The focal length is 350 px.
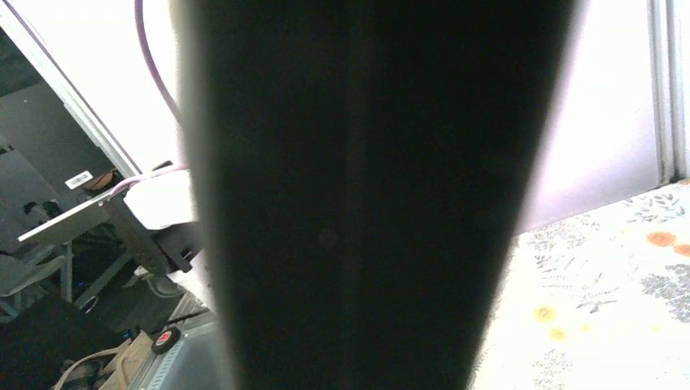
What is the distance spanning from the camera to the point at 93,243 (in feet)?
11.453

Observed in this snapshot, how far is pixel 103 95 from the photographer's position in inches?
27.19

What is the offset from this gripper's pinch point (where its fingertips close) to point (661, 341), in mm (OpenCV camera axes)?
(411, 154, 359)

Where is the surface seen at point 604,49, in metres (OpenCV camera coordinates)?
(0.457, -0.264, 0.611)

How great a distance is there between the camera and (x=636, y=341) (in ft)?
1.531

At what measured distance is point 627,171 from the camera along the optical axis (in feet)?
2.350

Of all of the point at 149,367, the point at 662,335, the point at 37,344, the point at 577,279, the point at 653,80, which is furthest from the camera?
the point at 37,344

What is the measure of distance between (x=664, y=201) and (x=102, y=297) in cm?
405.6

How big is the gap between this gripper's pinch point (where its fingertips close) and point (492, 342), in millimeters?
552

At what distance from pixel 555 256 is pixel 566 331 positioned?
0.163 meters

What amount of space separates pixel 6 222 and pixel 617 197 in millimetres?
4183

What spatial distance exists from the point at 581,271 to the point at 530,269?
7.9cm

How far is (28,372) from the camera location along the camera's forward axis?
111.2 centimetres

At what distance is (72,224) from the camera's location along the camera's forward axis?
3.044 ft

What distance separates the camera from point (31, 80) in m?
0.757

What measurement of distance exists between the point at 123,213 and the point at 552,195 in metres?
0.786

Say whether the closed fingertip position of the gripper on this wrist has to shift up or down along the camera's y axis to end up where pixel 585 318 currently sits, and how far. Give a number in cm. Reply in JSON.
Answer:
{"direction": "down", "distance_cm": 14.7}

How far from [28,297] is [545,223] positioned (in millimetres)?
3252

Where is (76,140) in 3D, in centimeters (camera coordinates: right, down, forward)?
(-62.9, -13.4, 80.7)

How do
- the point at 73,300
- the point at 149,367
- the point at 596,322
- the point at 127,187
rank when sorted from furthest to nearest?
1. the point at 73,300
2. the point at 149,367
3. the point at 596,322
4. the point at 127,187

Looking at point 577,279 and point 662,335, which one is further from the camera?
point 577,279

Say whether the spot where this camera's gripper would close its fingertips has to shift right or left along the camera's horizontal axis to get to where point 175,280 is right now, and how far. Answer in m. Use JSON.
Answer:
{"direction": "left", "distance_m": 0.226}

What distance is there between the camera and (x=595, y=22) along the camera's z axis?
0.592m

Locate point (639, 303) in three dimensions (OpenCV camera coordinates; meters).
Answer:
(0.429, 0.154, 0.506)

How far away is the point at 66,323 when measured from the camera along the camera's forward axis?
4.184 ft

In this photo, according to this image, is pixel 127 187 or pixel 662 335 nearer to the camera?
pixel 127 187
